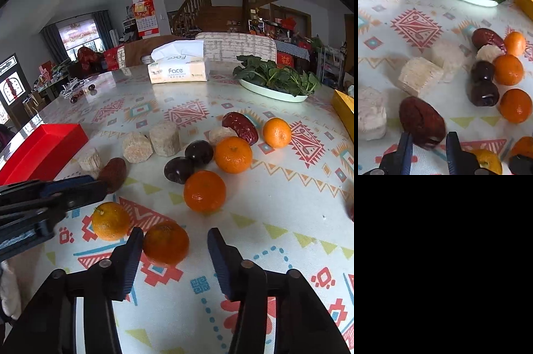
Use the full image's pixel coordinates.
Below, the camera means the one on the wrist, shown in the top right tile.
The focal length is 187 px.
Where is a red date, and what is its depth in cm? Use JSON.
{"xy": [421, 117], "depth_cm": 13.4}
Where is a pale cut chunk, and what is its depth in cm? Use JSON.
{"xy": [367, 112], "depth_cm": 11.4}
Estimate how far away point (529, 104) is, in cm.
16.2
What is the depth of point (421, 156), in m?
0.136
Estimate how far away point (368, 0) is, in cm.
27.0
